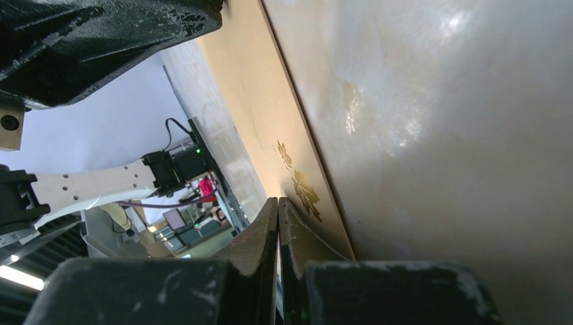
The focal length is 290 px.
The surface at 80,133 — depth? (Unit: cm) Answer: About 77.5 centimetres
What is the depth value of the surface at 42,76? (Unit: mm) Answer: About 111 millimetres
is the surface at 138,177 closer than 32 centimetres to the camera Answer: No
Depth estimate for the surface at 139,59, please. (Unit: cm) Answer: About 11.1 centimetres
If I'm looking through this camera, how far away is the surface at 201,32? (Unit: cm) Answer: About 10.3 centimetres
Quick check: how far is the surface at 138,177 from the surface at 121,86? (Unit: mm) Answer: About 349 millimetres
